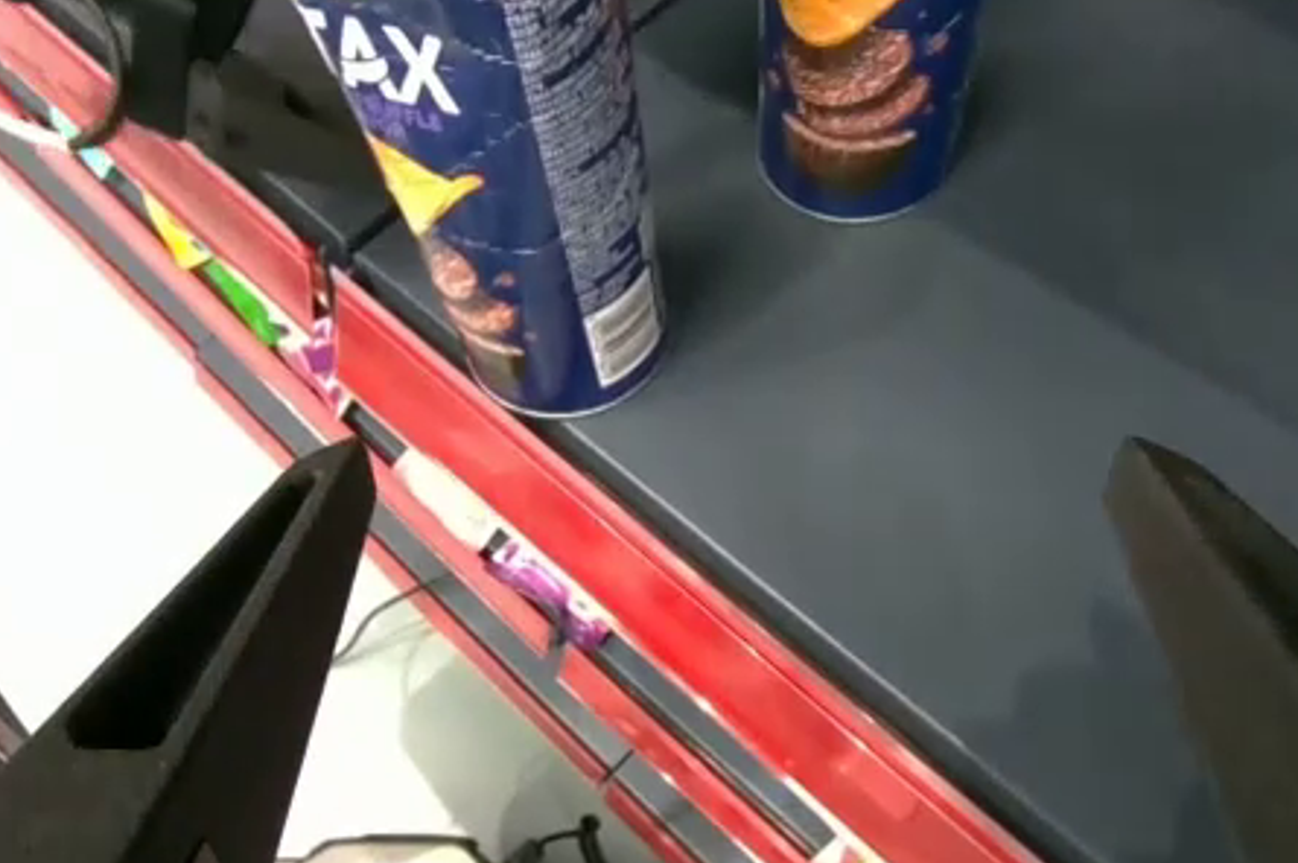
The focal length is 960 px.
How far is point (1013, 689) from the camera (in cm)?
24.4
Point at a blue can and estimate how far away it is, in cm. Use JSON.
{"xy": [870, 39], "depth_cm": 25.4}
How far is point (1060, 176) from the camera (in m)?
0.318
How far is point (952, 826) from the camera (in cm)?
23.7
